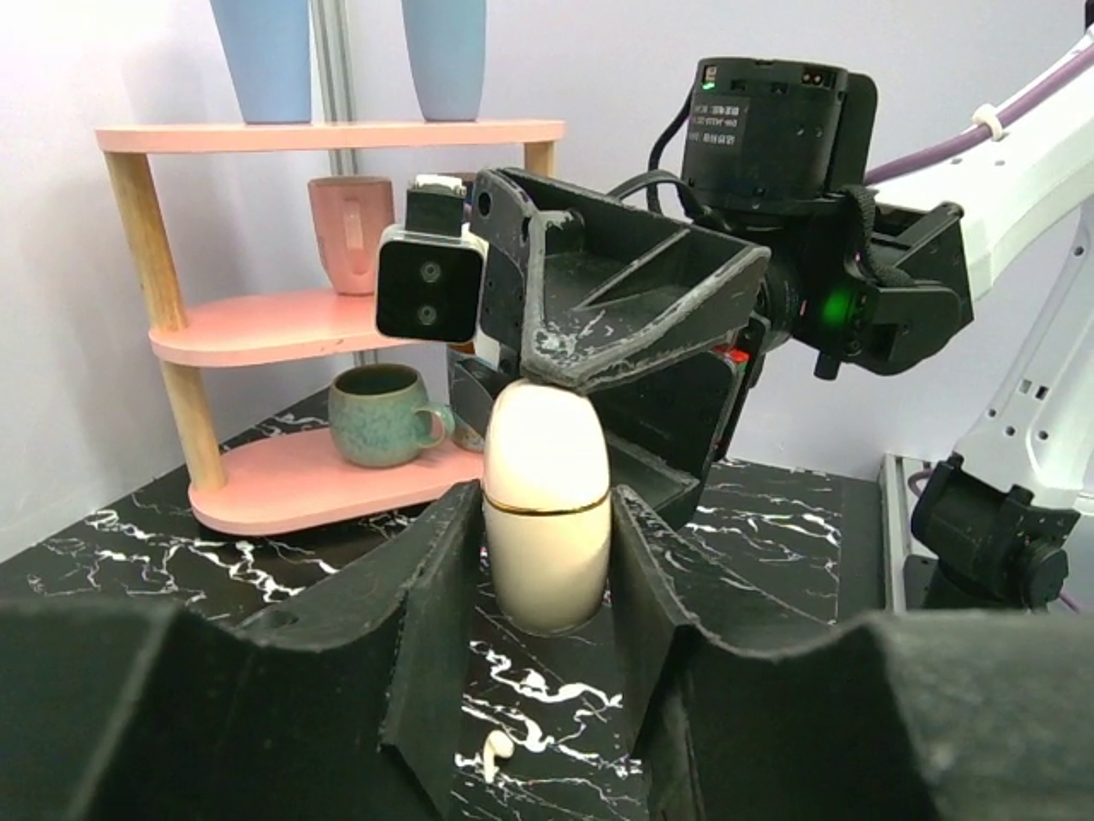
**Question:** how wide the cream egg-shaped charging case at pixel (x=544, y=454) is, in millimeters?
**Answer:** 22mm

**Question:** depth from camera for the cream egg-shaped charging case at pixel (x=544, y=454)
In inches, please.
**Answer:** 4.5in

